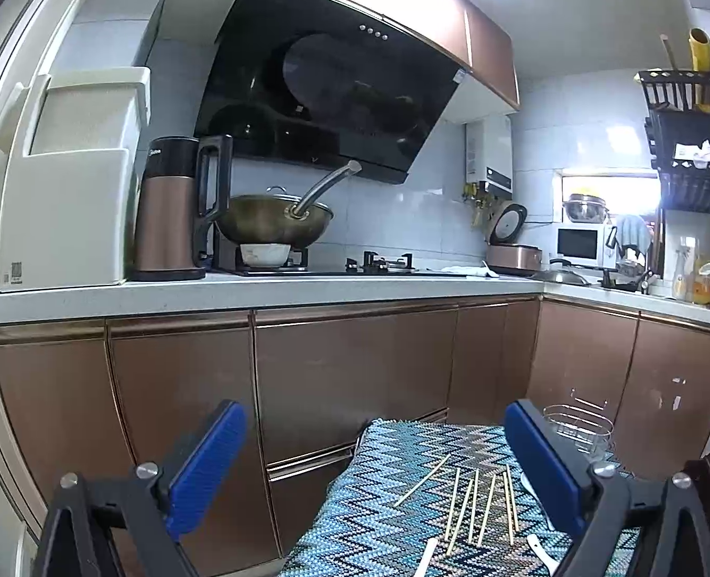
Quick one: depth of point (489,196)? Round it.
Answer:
The camera sees point (489,196) at a depth of 170 cm.
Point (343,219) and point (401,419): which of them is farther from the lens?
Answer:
Of point (343,219) and point (401,419), the one with the larger depth is point (343,219).
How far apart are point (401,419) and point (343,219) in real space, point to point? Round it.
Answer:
The direct distance between point (401,419) and point (343,219) works out to 81 cm.
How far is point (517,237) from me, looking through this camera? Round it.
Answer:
Point (517,237) lies at roughly 180 cm from the camera.
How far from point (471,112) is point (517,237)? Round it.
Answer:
Point (517,237) and point (471,112) sit about 82 cm from each other.
